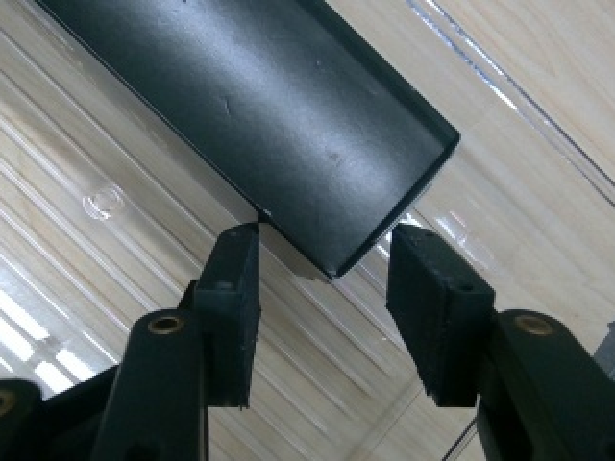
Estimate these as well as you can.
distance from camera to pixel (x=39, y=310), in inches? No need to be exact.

5 inches.

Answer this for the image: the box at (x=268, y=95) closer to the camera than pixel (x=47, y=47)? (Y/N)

Y.

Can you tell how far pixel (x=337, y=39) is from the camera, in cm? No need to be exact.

10 centimeters.

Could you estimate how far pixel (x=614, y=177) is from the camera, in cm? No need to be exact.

18 centimeters.

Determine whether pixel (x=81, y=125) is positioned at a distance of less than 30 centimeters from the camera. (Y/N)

Y.

